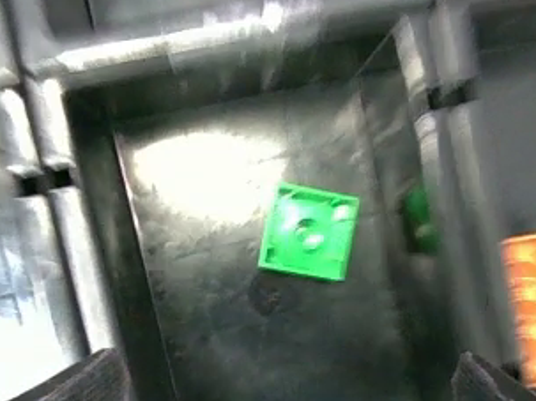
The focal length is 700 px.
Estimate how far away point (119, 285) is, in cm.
22.8
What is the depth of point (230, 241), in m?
0.287
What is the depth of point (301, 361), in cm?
29.3
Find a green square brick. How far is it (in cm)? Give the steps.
Position in the image: (310, 228)
Endpoints: (301, 274), (317, 189)
Apparent size = √((317 - 301)² + (274 - 189)²) = 86 px
True size ≈ 3.4 cm
Distance = focal length · true size / apparent size = 700 · 3.4 / 86 = 27.7 cm
